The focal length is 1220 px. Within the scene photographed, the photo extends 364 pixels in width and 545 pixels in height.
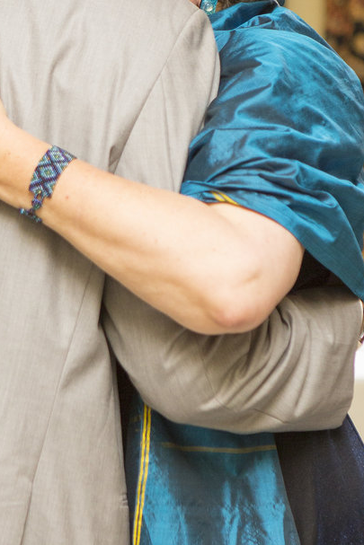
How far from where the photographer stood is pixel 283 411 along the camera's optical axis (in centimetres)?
115

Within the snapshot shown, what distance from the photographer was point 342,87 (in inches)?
46.8

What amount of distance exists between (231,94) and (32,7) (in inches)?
7.7

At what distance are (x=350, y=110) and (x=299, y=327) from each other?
22 cm

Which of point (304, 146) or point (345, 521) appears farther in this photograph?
point (345, 521)

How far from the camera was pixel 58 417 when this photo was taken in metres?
1.04

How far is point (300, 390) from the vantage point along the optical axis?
116cm

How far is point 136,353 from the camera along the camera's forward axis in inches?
42.8

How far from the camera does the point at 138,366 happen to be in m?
1.09

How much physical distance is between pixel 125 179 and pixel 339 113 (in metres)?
0.25

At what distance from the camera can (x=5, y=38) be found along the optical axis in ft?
3.43

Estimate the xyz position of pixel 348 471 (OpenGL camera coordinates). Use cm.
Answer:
(18, -21, -133)

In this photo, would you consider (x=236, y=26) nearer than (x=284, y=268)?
No

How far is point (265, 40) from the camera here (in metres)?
1.15

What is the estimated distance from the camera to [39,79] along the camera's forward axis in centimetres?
105

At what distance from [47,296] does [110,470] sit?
17 centimetres

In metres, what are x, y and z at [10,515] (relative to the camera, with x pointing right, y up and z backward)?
(-0.14, -0.20, -1.02)

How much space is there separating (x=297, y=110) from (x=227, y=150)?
10 cm

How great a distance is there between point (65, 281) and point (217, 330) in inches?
5.8

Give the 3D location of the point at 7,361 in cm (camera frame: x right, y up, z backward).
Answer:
(-15, -7, -102)
